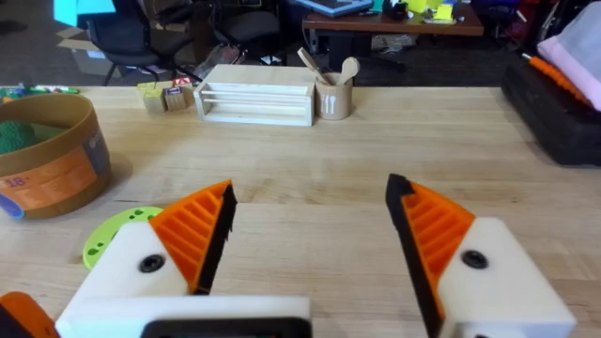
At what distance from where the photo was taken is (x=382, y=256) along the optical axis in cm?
33.8

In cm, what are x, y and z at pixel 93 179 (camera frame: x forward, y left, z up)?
(40.8, 25.1, -1.8)

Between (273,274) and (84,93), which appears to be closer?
(273,274)

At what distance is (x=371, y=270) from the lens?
1.071 feet

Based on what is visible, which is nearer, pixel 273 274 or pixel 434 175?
pixel 273 274

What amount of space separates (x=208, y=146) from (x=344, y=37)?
1.115m

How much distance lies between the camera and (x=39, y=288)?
1.046 feet

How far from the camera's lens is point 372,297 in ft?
1.005

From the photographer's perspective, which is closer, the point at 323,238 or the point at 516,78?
the point at 323,238

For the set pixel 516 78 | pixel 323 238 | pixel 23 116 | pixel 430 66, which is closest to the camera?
pixel 323 238

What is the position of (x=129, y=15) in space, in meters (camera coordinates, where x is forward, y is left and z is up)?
(1.858, 0.949, 0.806)

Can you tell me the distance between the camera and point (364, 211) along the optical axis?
38.5 centimetres

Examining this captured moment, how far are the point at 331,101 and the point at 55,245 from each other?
38.7 cm

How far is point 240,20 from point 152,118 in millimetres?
1921

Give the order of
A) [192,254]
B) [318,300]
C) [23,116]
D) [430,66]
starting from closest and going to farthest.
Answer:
[192,254]
[318,300]
[23,116]
[430,66]

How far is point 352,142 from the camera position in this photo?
486mm

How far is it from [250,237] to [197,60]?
92.35 inches

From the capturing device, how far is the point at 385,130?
19.95 inches

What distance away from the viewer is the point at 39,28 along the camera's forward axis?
324.8 cm

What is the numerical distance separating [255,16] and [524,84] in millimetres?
2089

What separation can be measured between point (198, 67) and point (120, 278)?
2.510m

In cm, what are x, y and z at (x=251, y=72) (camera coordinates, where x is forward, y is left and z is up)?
(54.9, 8.5, 14.6)

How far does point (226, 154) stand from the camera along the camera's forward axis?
47.0cm
